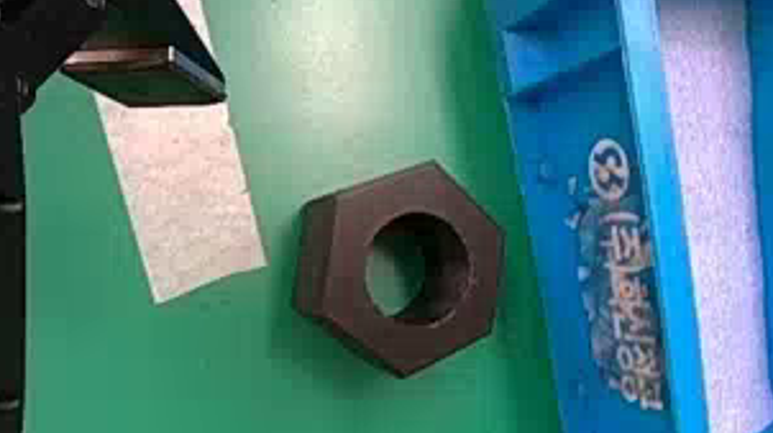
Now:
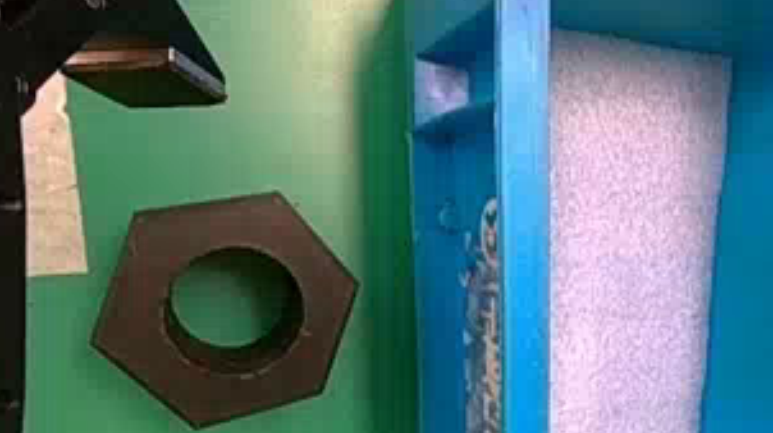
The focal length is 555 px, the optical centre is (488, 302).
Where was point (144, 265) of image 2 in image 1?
[347, 238]
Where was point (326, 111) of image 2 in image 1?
[430, 92]
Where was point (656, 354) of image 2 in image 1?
[723, 269]
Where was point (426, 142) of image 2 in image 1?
[518, 105]
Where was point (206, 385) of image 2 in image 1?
[406, 337]
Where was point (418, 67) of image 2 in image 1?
[507, 38]
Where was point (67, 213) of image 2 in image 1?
[244, 215]
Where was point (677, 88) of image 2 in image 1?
[705, 27]
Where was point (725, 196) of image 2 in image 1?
[757, 118]
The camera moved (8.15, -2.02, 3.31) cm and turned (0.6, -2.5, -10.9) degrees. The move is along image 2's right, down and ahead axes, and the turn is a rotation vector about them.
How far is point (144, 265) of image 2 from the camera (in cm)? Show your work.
In image 1: (347, 238)
Lens distortion: small
With the camera's turn undone = (347, 238) rotated by (-0.6, 2.5, 10.9) degrees = (386, 221)
Shift in x = 386 - 144 = 242 px
Pixels from centre = 386 - 488 = -102 px
Depth = (focal length * move right - pixels from centre * move ahead) / shift = (555 * 8.15 - (-102) * 3.31) / 242 = (4523.25 - (-337.62)) / 242 = 4860.87 / 242 = 20.1 cm
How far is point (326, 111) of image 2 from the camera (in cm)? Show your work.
In image 1: (430, 92)
Lens distortion: small
With the camera's turn undone = (430, 92) rotated by (-0.6, 2.5, 10.9) degrees = (494, 94)
Shift in x = 494 - 326 = 168 px
Pixels from centre = 494 - 488 = 6 px
Depth = (focal length * move right - pixels from centre * move ahead) / shift = (555 * 8.15 - 6 * 3.31) / 168 = (4523.25 - 19.86) / 168 = 4503.39 / 168 = 26.8 cm
